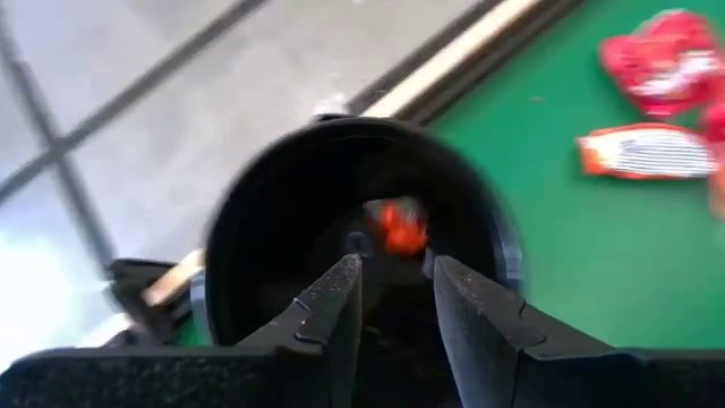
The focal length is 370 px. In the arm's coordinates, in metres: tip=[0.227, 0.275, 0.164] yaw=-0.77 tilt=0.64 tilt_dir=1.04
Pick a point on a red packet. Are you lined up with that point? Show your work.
Red packet: at (663, 61)
Spot straight below the gripper: (419, 292)
Gap right in the image ≈ 0.181 m
Gap up in the image ≈ 0.157 m
Image right, in the arm's axes = (cos(yaw), sin(yaw)) = (cos(-0.77), sin(-0.77)) = (0.718, -0.696)
Image up, in the arm's axes = (-sin(yaw), cos(yaw)) = (0.696, 0.718)
Move = gap right × image right + gap up × image up = 0.181 × (0.718, -0.696) + 0.157 × (0.696, 0.718) = (0.239, -0.013) m
Target = tip + move = (0.227, 0.275) + (0.239, -0.013) = (0.466, 0.262) m
Length of the move = √(0.239² + (-0.013)²) = 0.239 m
Lined up (within 0.02 m)? 0.239 ≥ 0.02, so no
